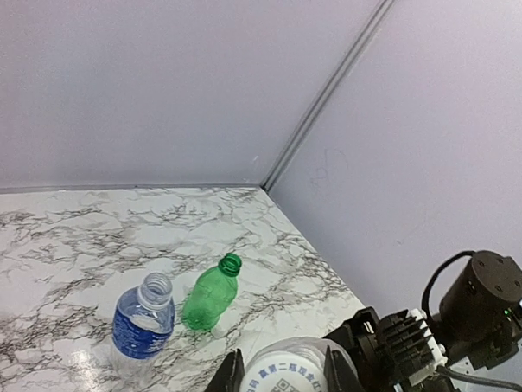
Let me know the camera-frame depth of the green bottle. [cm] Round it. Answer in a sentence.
Relative to the camera, the green bottle sits at a depth of 39 centimetres.
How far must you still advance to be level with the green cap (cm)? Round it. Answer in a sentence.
The green cap lies ahead of the gripper tips, along the gripper axis, by 26 centimetres.
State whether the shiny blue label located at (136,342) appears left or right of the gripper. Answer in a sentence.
From the hand's current position, the shiny blue label located at (136,342) is to the left.
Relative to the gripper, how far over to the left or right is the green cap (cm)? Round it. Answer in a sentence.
The lateral offset of the green cap from the gripper fingertips is 7 centimetres to the left.
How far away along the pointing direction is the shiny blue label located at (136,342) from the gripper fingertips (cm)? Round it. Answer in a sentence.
The remaining forward travel before the fingers are even with the shiny blue label located at (136,342) is 11 centimetres.
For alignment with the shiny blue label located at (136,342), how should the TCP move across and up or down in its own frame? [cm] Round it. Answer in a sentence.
To center the shiny blue label located at (136,342) on the tool axis, the gripper moves 14 centimetres to the left and 13 centimetres down.
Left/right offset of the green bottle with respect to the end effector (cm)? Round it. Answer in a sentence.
The arm's lateral step to align the jaws with the green bottle is 10 centimetres to the left.
